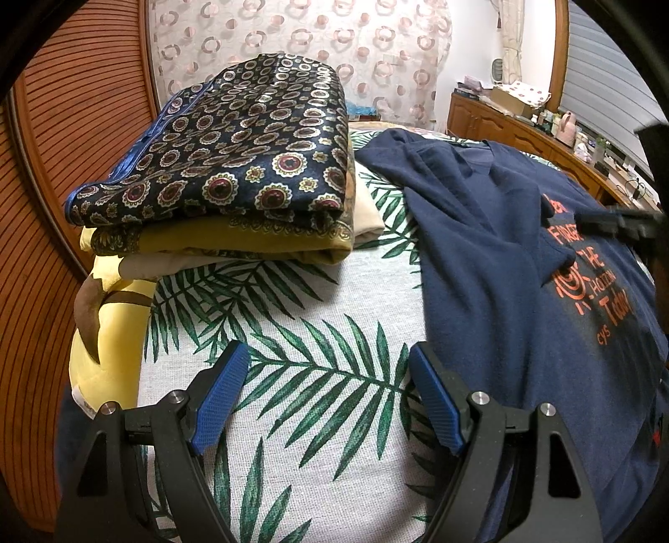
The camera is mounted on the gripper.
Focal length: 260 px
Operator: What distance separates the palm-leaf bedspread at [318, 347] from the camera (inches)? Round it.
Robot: 5 in.
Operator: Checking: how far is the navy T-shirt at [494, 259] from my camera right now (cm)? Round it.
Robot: 15 cm.
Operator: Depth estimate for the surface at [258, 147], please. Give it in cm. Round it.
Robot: 12 cm.
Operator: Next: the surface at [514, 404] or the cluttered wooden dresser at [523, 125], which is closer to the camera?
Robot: The surface at [514, 404].
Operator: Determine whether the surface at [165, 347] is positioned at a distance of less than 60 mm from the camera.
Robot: Nope.
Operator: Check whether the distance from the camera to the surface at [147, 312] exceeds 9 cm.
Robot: Yep.
